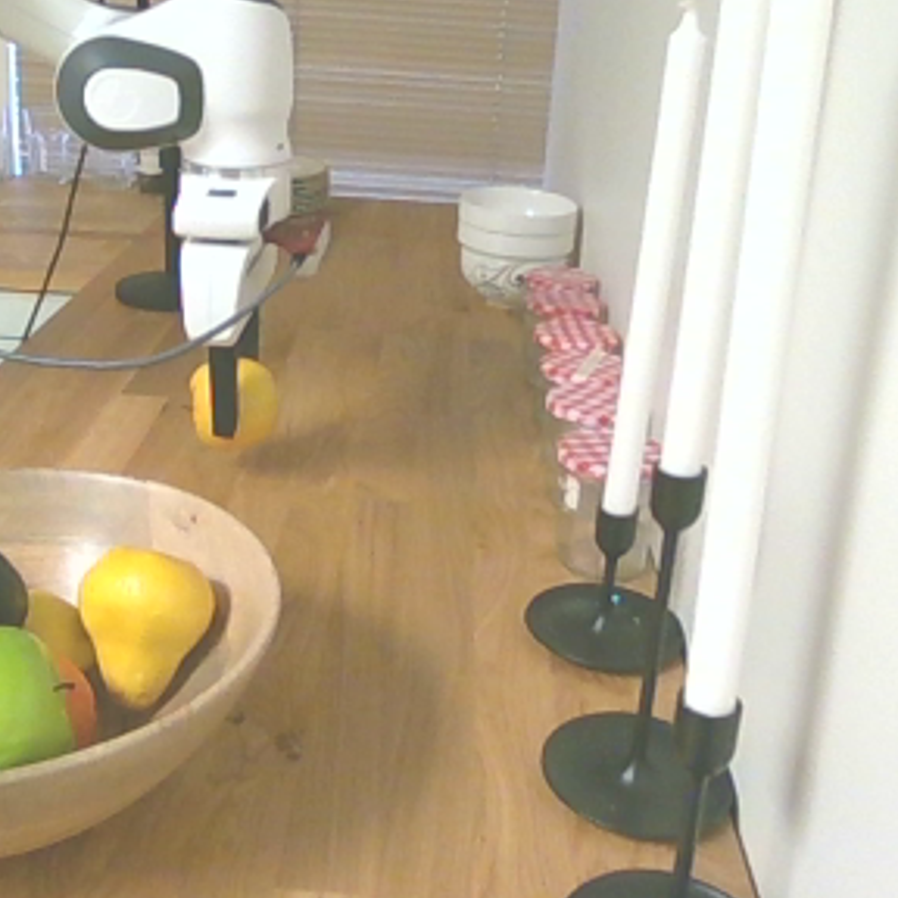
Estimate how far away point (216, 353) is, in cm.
96.0
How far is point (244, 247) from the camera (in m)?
0.895
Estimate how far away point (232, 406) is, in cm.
98.4
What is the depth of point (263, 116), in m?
0.911
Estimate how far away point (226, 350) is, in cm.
95.8
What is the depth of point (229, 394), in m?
0.978
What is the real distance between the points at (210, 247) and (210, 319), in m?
0.053
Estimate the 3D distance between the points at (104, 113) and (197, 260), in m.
0.125
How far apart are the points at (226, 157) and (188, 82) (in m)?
0.063
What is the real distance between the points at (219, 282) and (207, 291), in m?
0.012
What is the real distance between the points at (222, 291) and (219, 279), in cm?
0.9
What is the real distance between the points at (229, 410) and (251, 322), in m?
0.089
